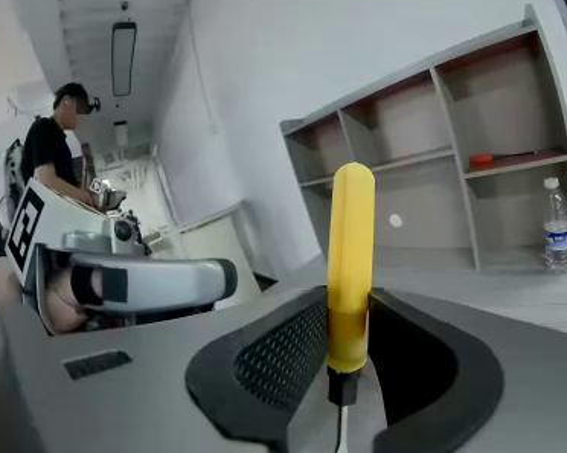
Taking pixel (363, 182) as the reference, how far behind it is the bottle at (557, 226) in depth?
Roughly 17.4cm.
how far away is pixel (493, 200) from the camera in this shot
Roughly 46.6cm.
How far off is the bottle at (557, 226) from pixel (493, 200)?
Roughly 20.7cm.
In this photo, does pixel (218, 223) lie less than 60cm from the point the shot was taken from? Answer yes or no.
No.
Give me the depth of pixel (171, 163).
Roughly 315.5cm.
What's the z-distance of pixel (195, 226) from the camera?
Roughly 118.3cm.
Quick one: pixel (203, 43) nearer the lens than pixel (529, 174)? Answer yes or no.
No.
Quick check: how far is pixel (218, 223) from pixel (203, 43)?
Roughly 132.6cm.
